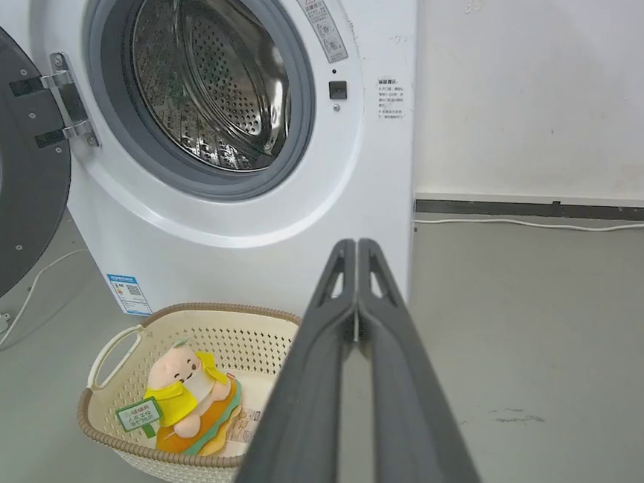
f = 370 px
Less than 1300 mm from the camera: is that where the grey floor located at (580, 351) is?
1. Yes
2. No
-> 1
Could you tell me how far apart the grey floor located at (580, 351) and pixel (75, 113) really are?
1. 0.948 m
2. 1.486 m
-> 1
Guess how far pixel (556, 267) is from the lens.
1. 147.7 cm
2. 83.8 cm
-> 2
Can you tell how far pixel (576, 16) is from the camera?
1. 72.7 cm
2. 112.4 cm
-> 1
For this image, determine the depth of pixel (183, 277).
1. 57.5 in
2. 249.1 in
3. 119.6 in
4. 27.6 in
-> 4
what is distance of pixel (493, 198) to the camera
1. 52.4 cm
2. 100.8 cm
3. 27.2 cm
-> 2
